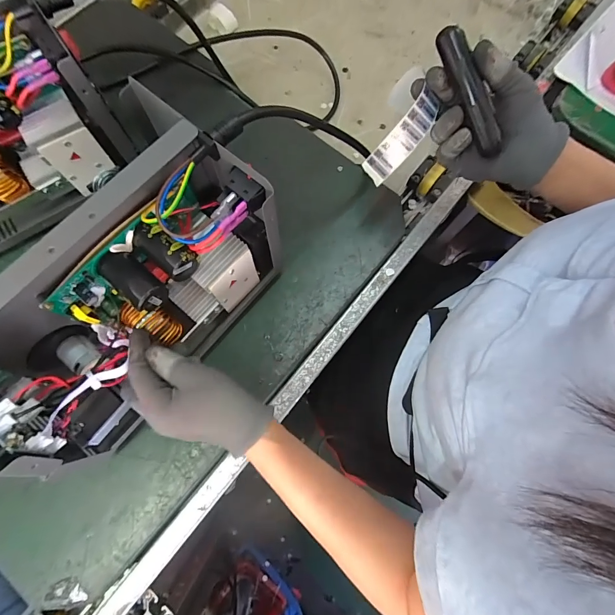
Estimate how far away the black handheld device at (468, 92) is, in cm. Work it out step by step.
Endpoints: (446, 26), (490, 157)
Actual size ≈ 12.5 cm
Size in pixels = √((490 - 446)² + (157 - 26)²) = 138 px
Focal length ≈ 340 px
Depth = focal length × actual size / size in pixels = 340 × 12.5 / 138 = 30.8 cm
